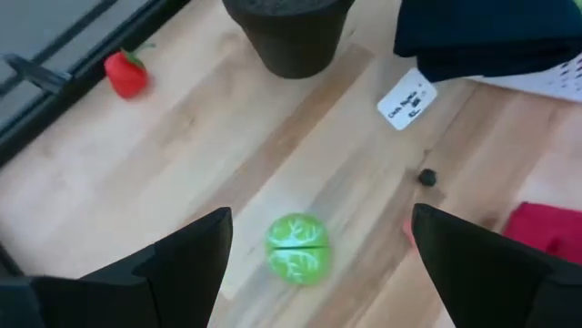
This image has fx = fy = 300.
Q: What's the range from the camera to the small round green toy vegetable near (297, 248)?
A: Around 21.4 centimetres
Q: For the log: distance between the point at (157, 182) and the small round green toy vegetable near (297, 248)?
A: Around 15.9 centimetres
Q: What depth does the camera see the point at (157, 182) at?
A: Around 28.5 centimetres
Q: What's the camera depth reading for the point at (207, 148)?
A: Around 29.1 centimetres
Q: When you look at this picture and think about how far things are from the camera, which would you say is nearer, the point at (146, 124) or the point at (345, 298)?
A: The point at (345, 298)
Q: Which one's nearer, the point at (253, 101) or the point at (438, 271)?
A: The point at (438, 271)
